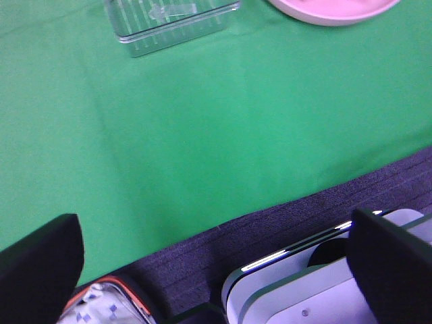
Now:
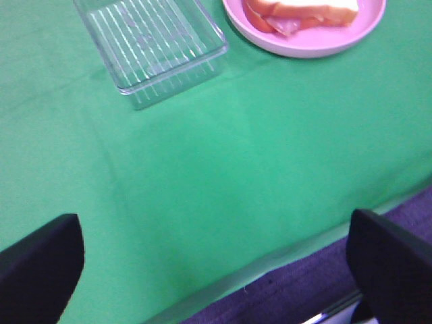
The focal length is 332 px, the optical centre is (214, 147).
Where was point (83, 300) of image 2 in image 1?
hidden
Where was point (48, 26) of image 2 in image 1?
out of view
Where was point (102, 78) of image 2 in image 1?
[98, 14]
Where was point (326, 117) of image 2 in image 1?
[324, 91]
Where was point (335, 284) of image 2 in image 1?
[301, 224]
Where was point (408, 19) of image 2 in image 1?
out of view
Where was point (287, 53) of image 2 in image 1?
[298, 16]
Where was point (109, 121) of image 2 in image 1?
[103, 65]
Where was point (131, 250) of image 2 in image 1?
[118, 199]
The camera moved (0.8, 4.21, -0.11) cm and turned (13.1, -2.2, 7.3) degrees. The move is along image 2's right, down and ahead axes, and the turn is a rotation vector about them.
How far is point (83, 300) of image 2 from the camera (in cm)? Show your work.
In image 1: hidden, so can't triangulate
Estimated depth: about 31.3 cm
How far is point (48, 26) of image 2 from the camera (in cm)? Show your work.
In image 1: out of view, so can't triangulate
Estimated depth: about 45.3 cm
